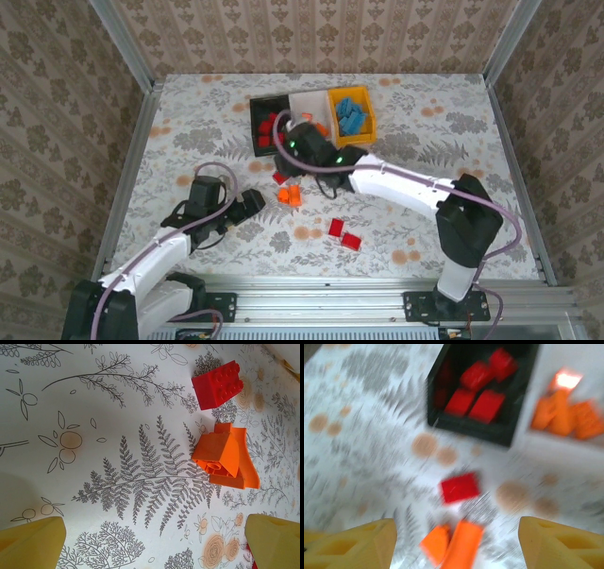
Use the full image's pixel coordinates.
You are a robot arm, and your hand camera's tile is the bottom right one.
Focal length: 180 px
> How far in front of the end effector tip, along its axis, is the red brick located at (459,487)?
Around 12.4 cm to go.
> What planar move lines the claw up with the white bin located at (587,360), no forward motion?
20.8 cm right and 8.8 cm up to line up with the white bin located at (587,360).
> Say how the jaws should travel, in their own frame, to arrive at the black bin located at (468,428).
I'd say 1.7 cm right, 0.4 cm up and 16.1 cm forward.
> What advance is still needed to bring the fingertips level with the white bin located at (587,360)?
24.8 cm along the approach axis.
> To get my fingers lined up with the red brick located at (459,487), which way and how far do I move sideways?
Estimate: 0.5 cm right.
